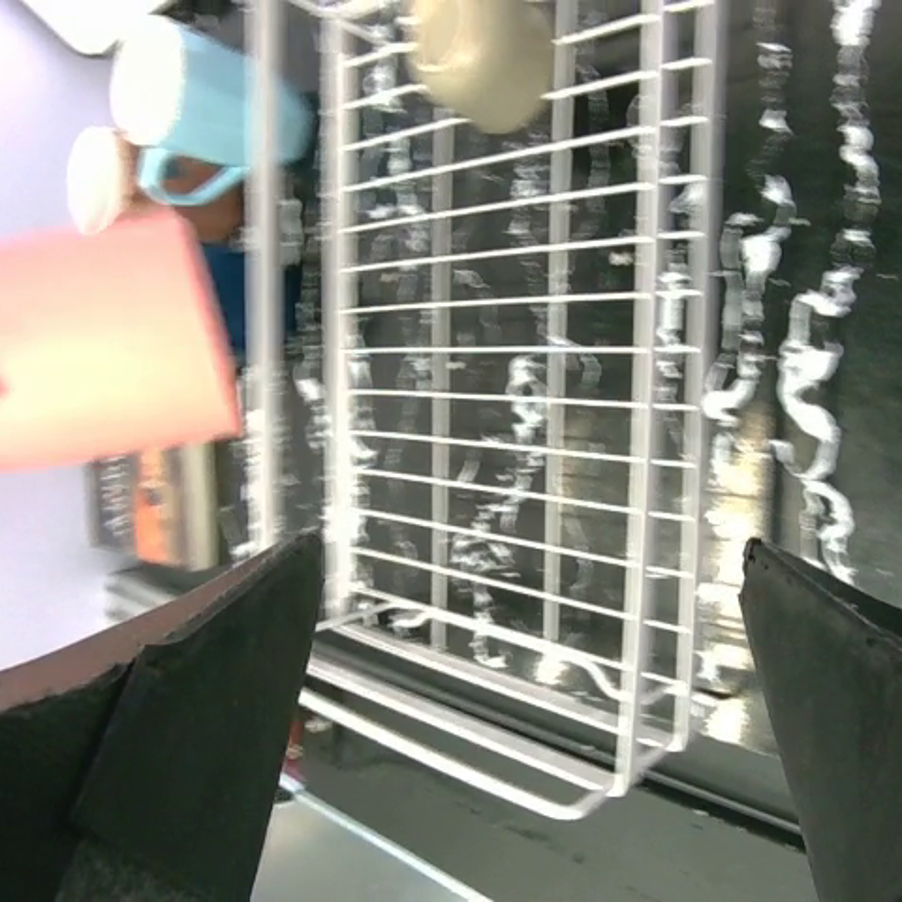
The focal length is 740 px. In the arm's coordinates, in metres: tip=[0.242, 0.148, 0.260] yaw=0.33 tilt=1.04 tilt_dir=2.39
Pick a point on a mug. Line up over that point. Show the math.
Mug: pixel (483, 51)
Spot straight below the gripper: (861, 494)
Error right in the picture ≈ -0.142 m
Error up in the picture ≈ 0.210 m
Picture right, in the arm's axes = (cos(yaw), sin(yaw)) = (cos(0.33), sin(0.33)) = (0.946, 0.324)
Picture up, in the arm's axes = (-sin(yaw), cos(yaw)) = (-0.324, 0.946)
Move = error right · picture right + error up · picture up = -0.142 · (0.946, 0.324) + 0.210 · (-0.324, 0.946) = (-0.202, 0.153) m
New position = tip + move = (0.242, 0.148) + (-0.202, 0.153) = (0.040, 0.301) m
Length of the move = √((-0.202)² + 0.153²) = 0.253 m
Lined up before the move (within 0.02 m)? 0.253 ≥ 0.02, so no
